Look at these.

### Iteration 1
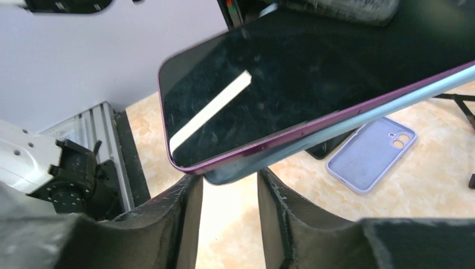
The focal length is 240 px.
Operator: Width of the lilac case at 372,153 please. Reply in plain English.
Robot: The lilac case at 372,153 is roughly 8.0cm across.

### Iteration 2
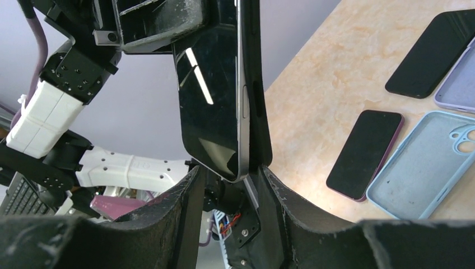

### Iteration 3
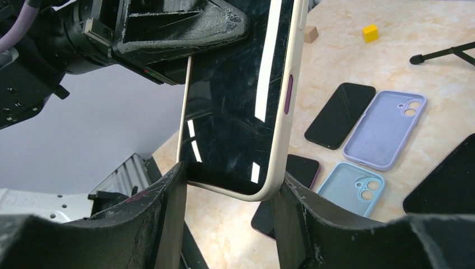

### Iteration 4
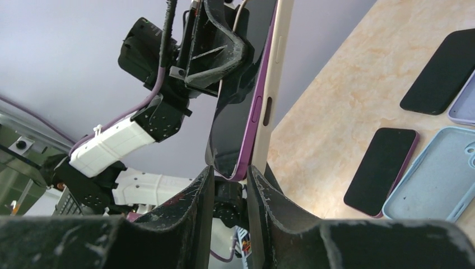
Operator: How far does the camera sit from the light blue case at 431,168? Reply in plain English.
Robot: The light blue case at 431,168 sits 32.1cm from the camera.
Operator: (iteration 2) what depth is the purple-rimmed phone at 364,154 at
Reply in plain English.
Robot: Measured from the camera, the purple-rimmed phone at 364,154 is 37.1cm away.
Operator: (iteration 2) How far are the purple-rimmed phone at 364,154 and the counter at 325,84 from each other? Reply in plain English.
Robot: The straight-line distance between the purple-rimmed phone at 364,154 and the counter at 325,84 is 21.1cm.
